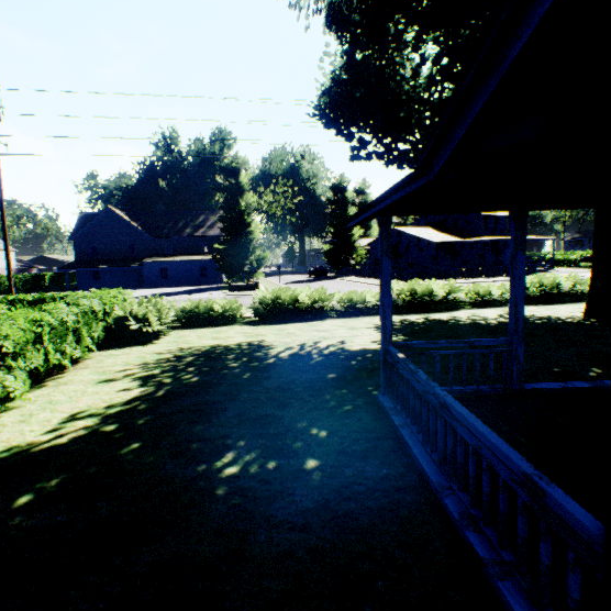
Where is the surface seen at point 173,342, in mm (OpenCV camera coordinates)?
(-4939, 1361, 12917)

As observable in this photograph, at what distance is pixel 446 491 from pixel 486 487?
76 cm

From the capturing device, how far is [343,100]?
12839mm

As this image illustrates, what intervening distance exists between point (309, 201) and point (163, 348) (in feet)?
236

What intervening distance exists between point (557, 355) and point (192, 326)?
44.0 feet

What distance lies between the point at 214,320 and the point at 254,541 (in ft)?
42.8

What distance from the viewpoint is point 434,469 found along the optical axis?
4.55 m

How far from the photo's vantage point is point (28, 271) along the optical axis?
2807 inches

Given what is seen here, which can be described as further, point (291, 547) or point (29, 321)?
point (29, 321)

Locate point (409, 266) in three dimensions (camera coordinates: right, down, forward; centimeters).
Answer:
(1375, -524, 4736)

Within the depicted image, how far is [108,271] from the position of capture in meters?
44.3

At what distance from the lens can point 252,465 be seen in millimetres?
5032

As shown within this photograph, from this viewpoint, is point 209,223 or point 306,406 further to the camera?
point 209,223

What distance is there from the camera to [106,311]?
13.1 metres

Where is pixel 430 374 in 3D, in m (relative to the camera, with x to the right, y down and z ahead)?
(2.98, 1.64, 8.68)

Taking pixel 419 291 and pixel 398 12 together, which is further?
pixel 419 291

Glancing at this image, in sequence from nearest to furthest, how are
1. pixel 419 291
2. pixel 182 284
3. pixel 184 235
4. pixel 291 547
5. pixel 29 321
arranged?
pixel 291 547 → pixel 29 321 → pixel 419 291 → pixel 182 284 → pixel 184 235

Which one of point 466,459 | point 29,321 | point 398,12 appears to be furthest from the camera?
point 398,12

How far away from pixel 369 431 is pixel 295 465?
1531 millimetres

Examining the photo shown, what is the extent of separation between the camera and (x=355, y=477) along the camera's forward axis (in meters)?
4.73

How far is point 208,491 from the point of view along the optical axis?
4.48m

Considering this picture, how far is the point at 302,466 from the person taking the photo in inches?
197

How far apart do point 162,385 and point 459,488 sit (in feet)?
22.1
